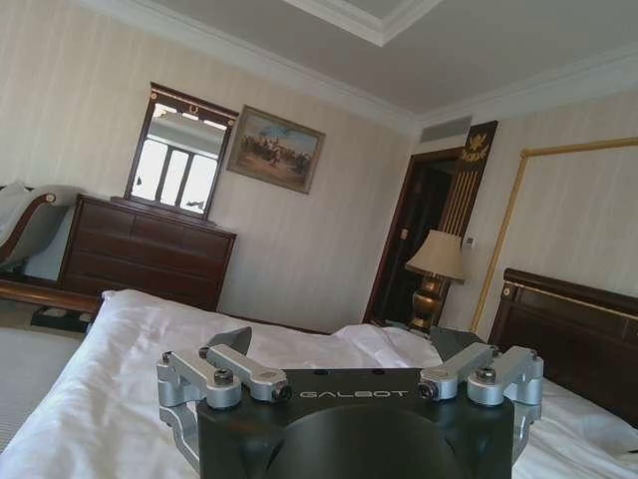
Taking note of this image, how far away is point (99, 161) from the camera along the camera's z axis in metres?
3.232

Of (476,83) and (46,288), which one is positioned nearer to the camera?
(46,288)

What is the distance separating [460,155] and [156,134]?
101.45 inches

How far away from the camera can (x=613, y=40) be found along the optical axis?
2.127m

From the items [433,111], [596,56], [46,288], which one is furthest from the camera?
[433,111]

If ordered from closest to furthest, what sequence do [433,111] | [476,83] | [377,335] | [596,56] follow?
[377,335]
[596,56]
[476,83]
[433,111]

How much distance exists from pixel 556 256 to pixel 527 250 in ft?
0.677

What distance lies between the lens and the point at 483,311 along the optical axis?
2.644 metres

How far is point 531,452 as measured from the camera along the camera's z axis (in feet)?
3.323

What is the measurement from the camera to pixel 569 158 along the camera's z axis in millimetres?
2325

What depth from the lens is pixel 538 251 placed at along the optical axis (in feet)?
7.743

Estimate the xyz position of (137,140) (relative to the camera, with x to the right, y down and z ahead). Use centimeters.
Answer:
(-155.6, -88.6, 329.9)

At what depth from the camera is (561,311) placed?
2082mm

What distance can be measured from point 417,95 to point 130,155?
2.566m

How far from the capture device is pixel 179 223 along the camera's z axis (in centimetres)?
303.5

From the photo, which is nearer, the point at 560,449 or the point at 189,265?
the point at 560,449

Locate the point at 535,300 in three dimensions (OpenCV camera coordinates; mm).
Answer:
(1233, 320, 2249)

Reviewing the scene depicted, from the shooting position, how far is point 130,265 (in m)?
2.956

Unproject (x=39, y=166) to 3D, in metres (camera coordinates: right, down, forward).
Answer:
(-2.247, -0.630, 3.103)

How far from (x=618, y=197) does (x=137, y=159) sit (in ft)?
10.940

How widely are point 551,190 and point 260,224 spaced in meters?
2.393

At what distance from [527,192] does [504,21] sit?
3.385 ft

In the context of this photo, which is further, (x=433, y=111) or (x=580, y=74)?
(x=433, y=111)
